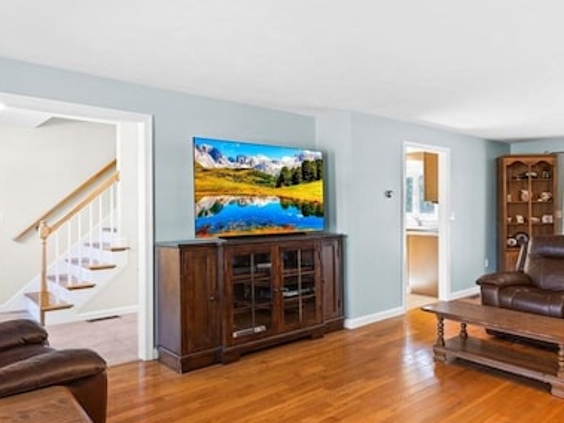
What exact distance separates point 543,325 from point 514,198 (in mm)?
4018

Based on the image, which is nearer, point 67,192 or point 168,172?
point 168,172

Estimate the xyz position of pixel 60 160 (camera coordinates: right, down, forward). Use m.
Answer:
(-3.00, -0.70, 6.34)

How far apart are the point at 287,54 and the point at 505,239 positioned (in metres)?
4.97

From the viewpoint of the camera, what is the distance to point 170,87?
384cm

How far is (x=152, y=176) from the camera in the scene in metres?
3.80

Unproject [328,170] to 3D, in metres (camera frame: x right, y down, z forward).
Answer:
(0.52, -0.45, 4.85)

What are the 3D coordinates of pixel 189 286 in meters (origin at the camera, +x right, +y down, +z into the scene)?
(-0.72, 0.59, 3.59)

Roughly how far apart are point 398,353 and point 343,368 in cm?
60

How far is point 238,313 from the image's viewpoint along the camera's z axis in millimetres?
3833

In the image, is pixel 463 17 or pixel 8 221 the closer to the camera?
pixel 463 17

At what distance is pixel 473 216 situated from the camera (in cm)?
626

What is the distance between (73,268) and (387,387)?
4.21 meters

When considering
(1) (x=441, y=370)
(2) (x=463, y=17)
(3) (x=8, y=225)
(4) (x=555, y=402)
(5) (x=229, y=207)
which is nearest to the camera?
(2) (x=463, y=17)

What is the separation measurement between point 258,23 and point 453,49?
1287mm

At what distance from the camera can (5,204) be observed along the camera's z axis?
5.94 metres

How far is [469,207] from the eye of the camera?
6.18m

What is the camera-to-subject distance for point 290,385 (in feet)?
10.5

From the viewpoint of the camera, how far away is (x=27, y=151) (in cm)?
610

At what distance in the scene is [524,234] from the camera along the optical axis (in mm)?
6494

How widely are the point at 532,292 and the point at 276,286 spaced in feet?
7.56

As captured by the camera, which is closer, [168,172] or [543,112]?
[168,172]

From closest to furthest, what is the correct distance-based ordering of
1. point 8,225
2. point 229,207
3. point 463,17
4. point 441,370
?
1. point 463,17
2. point 441,370
3. point 229,207
4. point 8,225
